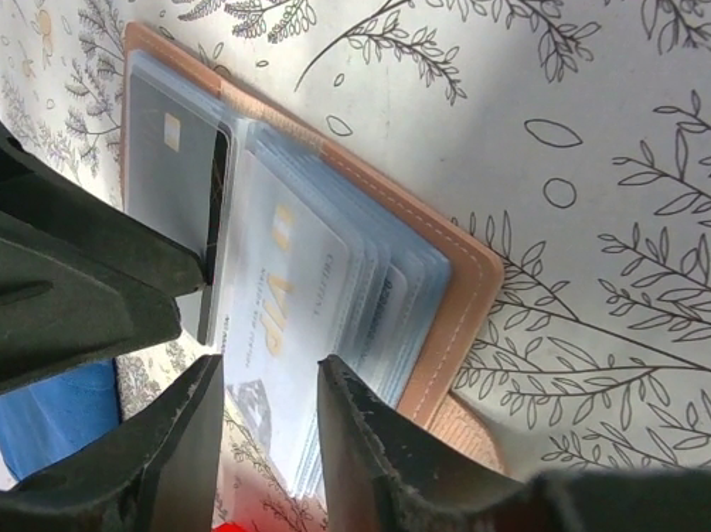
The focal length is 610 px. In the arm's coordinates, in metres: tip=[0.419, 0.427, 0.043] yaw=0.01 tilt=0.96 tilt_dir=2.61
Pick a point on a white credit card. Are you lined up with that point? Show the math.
White credit card: at (285, 269)
Spot straight below the gripper: (317, 345)
Error right in the picture ≈ -0.015 m
Error up in the picture ≈ 0.016 m
Picture right, in the arm's axes = (cos(yaw), sin(yaw)) = (cos(0.01), sin(0.01)) = (1.000, 0.010)
Picture up, in the arm's axes = (-sin(yaw), cos(yaw)) = (-0.010, 1.000)
Move = error right × picture right + error up × picture up = -0.015 × (1.000, 0.010) + 0.016 × (-0.010, 1.000) = (-0.015, 0.016) m
Target = tip + move = (0.419, 0.427) + (-0.015, 0.016) = (0.404, 0.443) m
Length of the move = √((-0.015)² + 0.016²) = 0.022 m
Lined up (within 0.02 m)? 0.022 ≥ 0.02, so no
